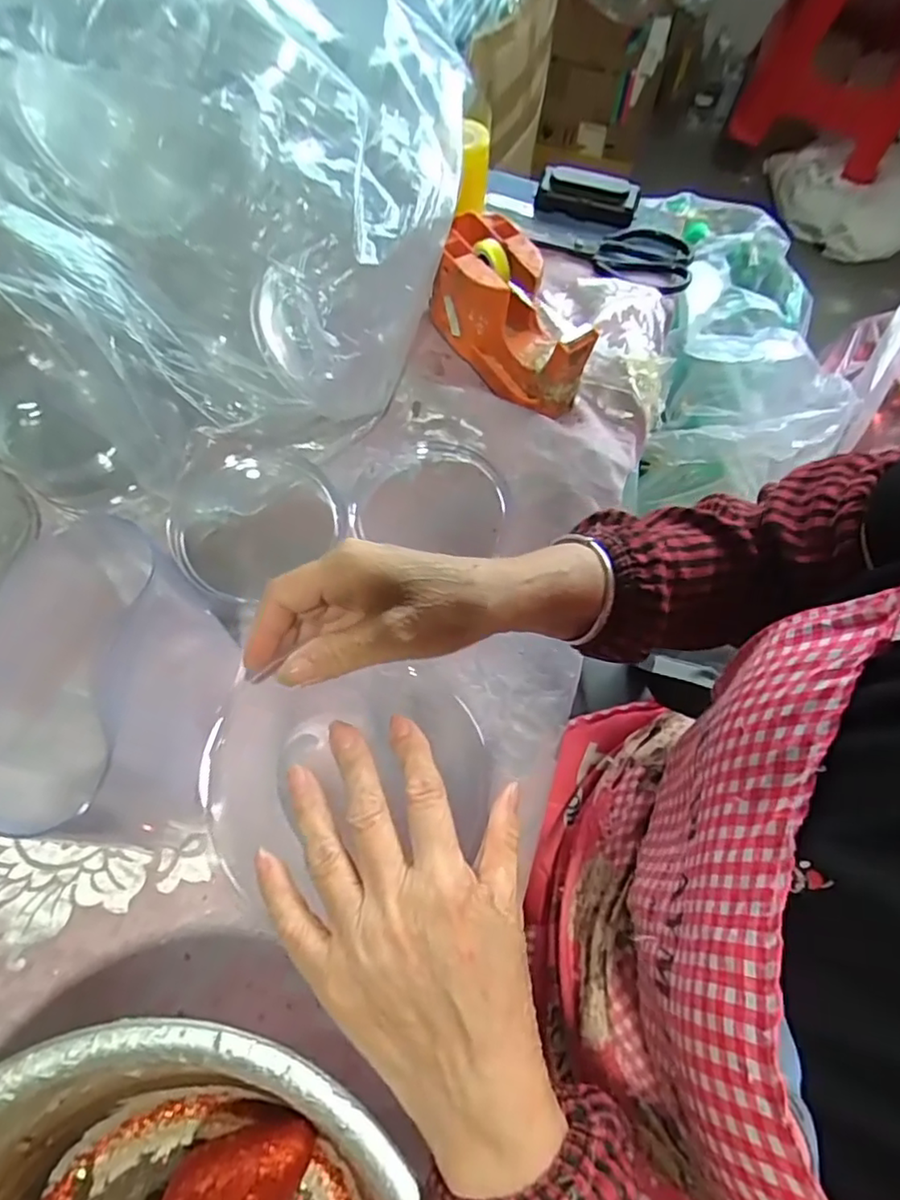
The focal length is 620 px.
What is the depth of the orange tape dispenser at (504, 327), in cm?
52.1
